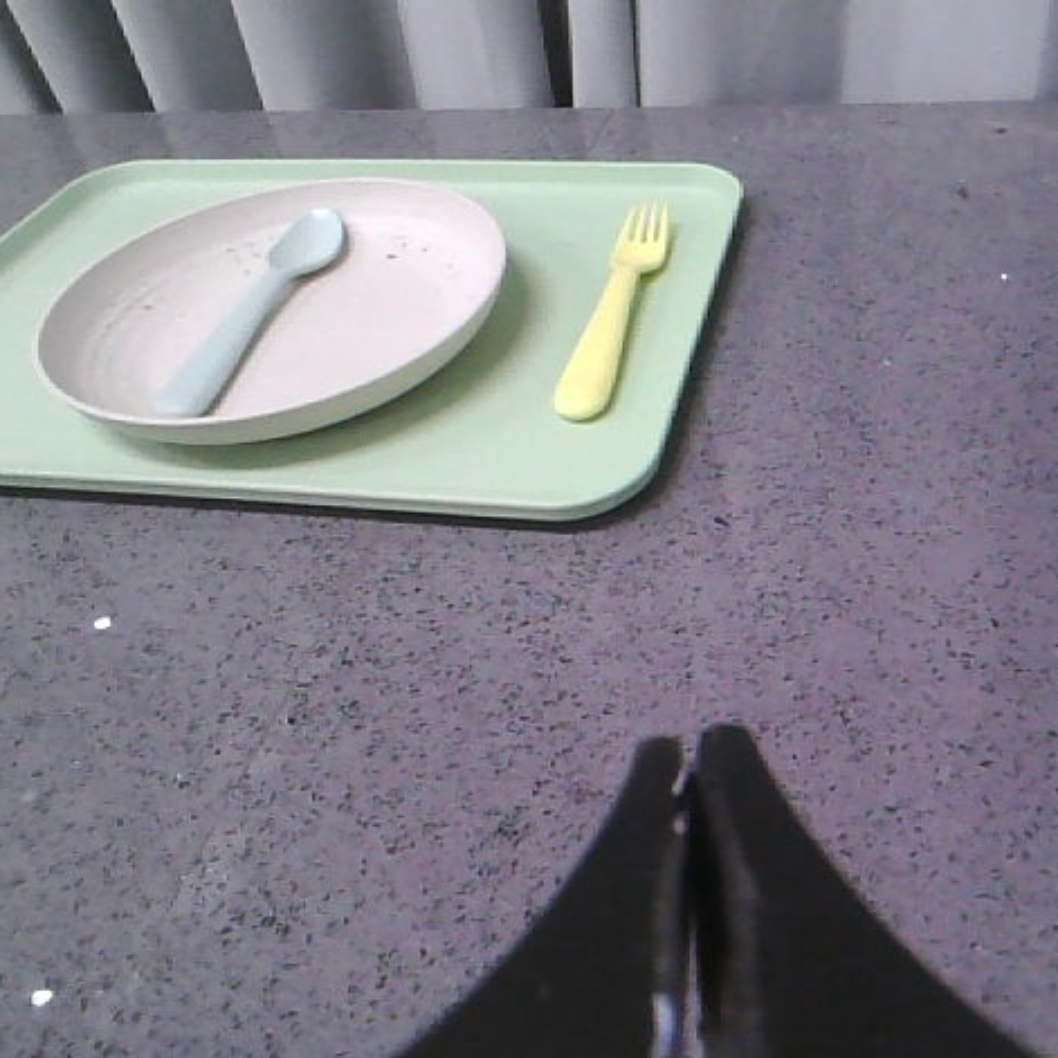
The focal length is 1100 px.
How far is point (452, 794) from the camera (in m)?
0.31
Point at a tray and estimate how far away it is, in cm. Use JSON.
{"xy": [475, 443], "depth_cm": 42.7}
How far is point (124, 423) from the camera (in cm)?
41.3
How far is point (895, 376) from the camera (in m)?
0.44
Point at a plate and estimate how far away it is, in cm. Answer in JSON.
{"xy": [369, 326], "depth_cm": 49.3}
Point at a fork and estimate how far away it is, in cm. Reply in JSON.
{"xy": [589, 380], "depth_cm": 43.9}
